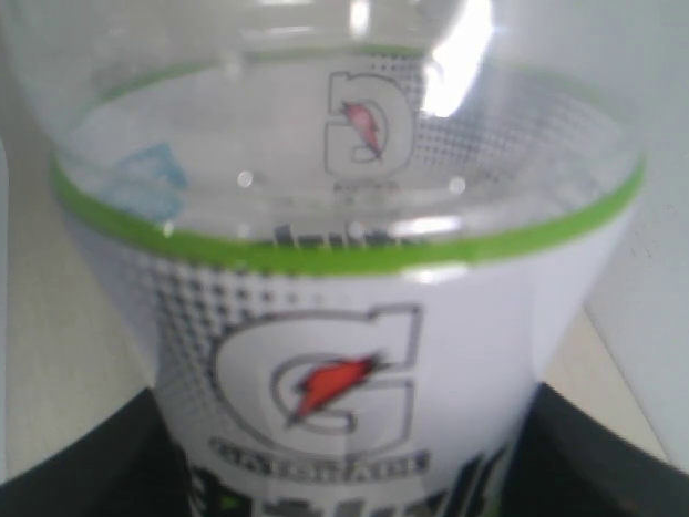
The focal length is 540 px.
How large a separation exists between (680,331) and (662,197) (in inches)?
2.48

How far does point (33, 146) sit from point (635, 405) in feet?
1.00

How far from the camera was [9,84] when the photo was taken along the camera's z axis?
0.20m

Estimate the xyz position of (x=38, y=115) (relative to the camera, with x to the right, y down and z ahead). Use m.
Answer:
(-0.113, -0.053, 0.200)

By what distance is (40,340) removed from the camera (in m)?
0.17

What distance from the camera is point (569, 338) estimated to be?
29.5cm

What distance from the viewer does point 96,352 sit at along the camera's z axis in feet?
0.58

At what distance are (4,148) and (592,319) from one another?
0.921 ft

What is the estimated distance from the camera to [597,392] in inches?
11.26

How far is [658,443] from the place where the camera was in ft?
0.93

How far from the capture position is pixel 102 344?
0.18 metres

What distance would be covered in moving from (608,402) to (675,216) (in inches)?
3.98

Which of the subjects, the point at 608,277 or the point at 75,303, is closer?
the point at 75,303

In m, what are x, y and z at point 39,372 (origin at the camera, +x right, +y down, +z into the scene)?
(-0.091, 0.034, 0.166)

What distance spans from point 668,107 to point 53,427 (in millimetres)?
265

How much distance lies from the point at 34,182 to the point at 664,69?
0.841ft

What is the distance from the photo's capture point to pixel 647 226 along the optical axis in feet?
0.85

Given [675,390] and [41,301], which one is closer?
[41,301]

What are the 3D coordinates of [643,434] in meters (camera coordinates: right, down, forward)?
(0.152, 0.090, 0.286)

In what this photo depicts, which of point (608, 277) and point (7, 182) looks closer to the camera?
point (7, 182)

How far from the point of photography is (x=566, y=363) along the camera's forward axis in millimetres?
285
